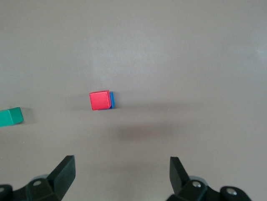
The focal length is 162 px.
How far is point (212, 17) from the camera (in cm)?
51.0
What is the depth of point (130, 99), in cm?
54.5
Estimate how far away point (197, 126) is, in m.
0.560
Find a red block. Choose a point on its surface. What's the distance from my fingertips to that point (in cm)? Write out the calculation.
Where the fingertips would meet: pixel (123, 160), depth ≈ 16.4 cm
Red block: pixel (100, 101), depth ≈ 44.8 cm
Forward = object depth - fingertip depth = 44.8 - 16.4 = 28.4 cm
Right of the fingertips ≈ -8.4 cm
Down from the fingertips ≈ -6.0 cm
Straight-line distance = √(forward² + right² + down²) = √(28.4² + (-8.4)² + (-6.0)²) = 30.2 cm
